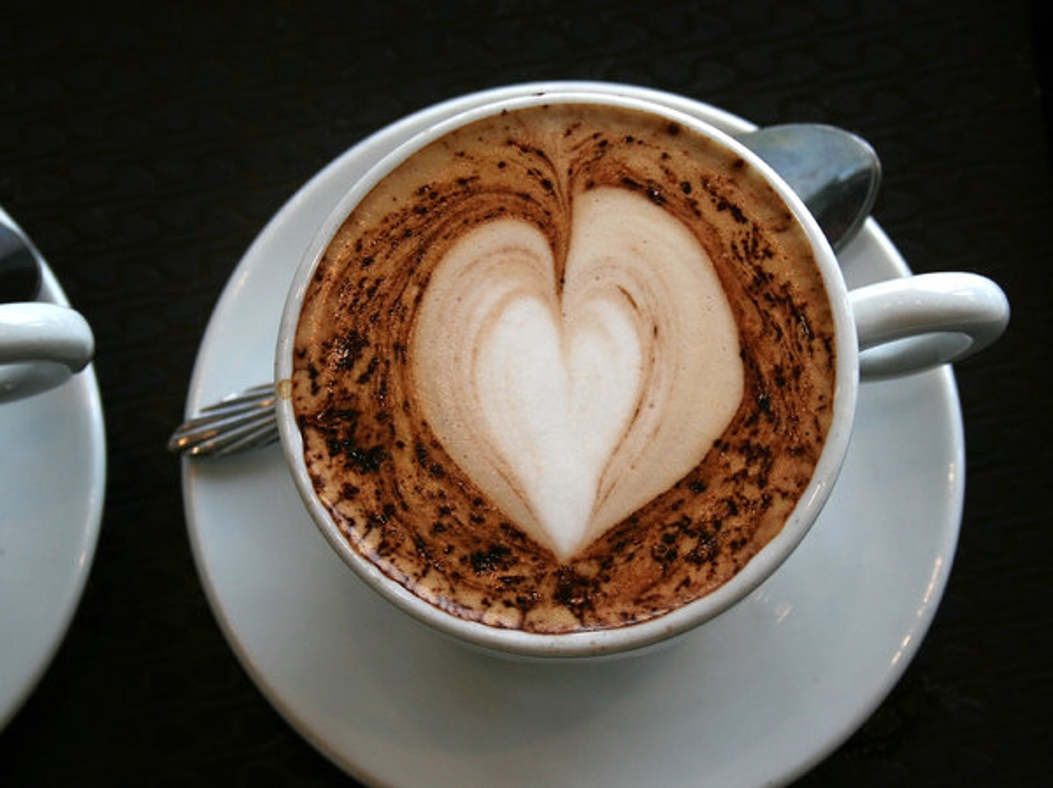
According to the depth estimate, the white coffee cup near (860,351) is 11 inches from the camera.
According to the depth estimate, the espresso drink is 11 inches from the camera.
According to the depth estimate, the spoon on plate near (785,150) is 13 inches from the camera.
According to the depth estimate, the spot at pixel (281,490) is 12 inches from the camera.
